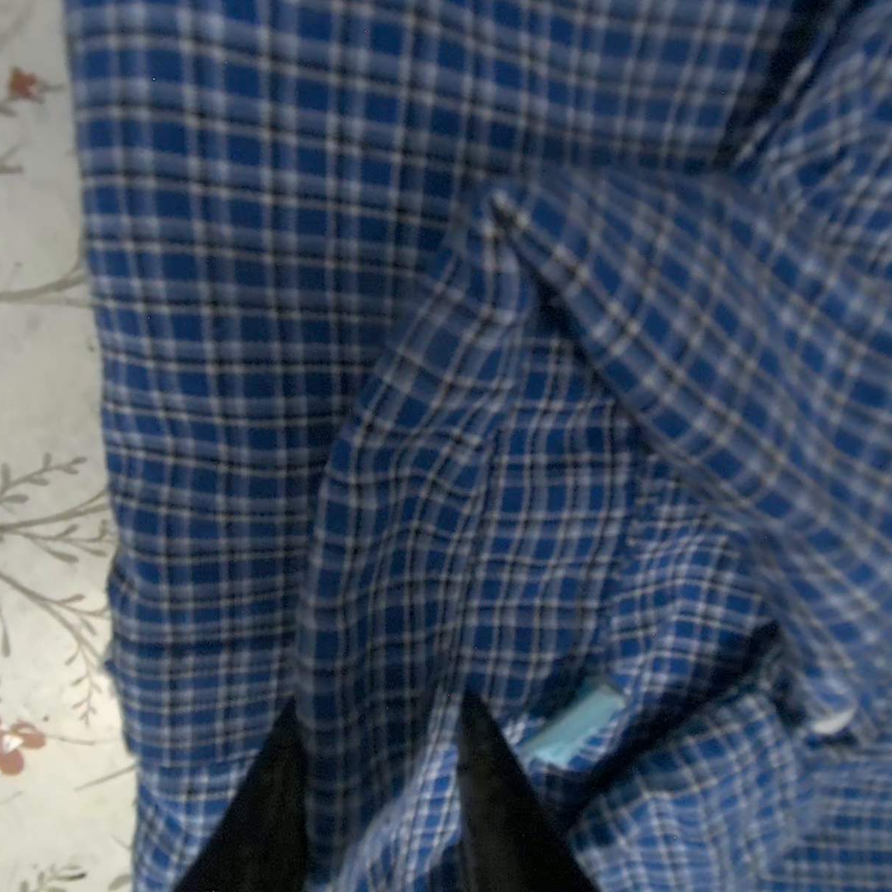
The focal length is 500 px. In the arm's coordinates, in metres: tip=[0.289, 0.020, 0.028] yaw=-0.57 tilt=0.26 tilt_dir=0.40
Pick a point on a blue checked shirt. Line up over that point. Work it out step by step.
Blue checked shirt: at (548, 386)
Spot straight below the gripper: (399, 725)
Offset right in the picture ≈ 0.021 m
Offset up in the picture ≈ 0.061 m
Picture right, in the arm's axes = (cos(yaw), sin(yaw)) = (cos(-0.57), sin(-0.57)) = (0.842, -0.540)
Picture up, in the arm's axes = (-sin(yaw), cos(yaw)) = (0.540, 0.842)
Move = offset right × picture right + offset up × picture up = 0.021 × (0.842, -0.540) + 0.061 × (0.540, 0.842) = (0.051, 0.040) m
New position = tip + move = (0.289, 0.020) + (0.051, 0.040) = (0.340, 0.060) m
Distance to move = √(0.051² + 0.040²) = 0.065 m
Lined up before the move (within 0.02 m)? 0.065 ≥ 0.02, so no
